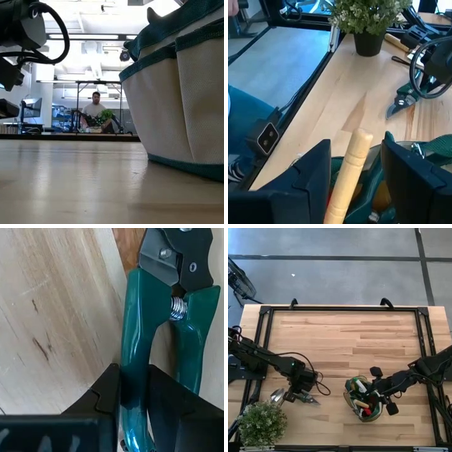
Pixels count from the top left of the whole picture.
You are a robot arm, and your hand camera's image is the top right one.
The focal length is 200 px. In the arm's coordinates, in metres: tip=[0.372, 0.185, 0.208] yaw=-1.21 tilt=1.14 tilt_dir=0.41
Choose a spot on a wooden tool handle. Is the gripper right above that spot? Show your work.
Wooden tool handle: at (349, 168)
Spot straight below the gripper: (364, 208)
Error right in the picture ≈ -0.008 m
Error up in the picture ≈ 0.009 m
Picture right, in the arm's axes = (cos(yaw), sin(yaw)) = (cos(-1.21), sin(-1.21)) = (0.353, -0.936)
Picture up, in the arm's axes = (-sin(yaw), cos(yaw)) = (0.936, 0.353)
Move = error right × picture right + error up × picture up = -0.008 × (0.353, -0.936) + 0.009 × (0.936, 0.353) = (0.006, 0.011) m
Goal = tip + move = (0.372, 0.185) + (0.006, 0.011) = (0.378, 0.196) m
Length of the move = √(0.006² + 0.011²) = 0.013 m
Lined up (within 0.02 m)? 0.013 < 0.02, so yes
